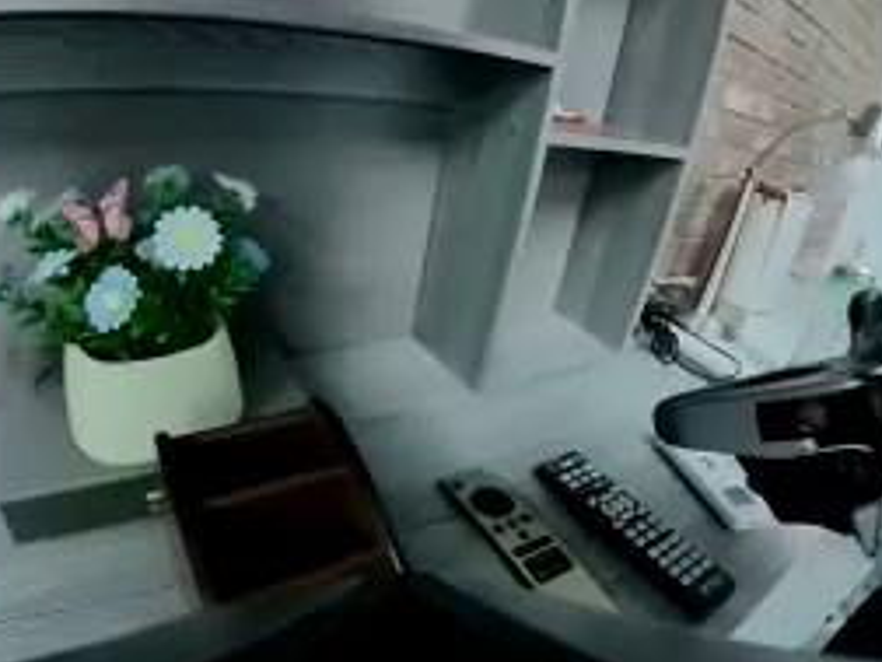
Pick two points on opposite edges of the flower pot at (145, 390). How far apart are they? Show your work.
True span ≈ 11.6 cm
Edges: (69, 410), (239, 390)
Span in the image = √((239 - 69)² + (410 - 390)²) = 171 px
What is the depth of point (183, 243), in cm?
26.4
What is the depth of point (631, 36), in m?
0.586
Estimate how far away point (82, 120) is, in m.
0.362
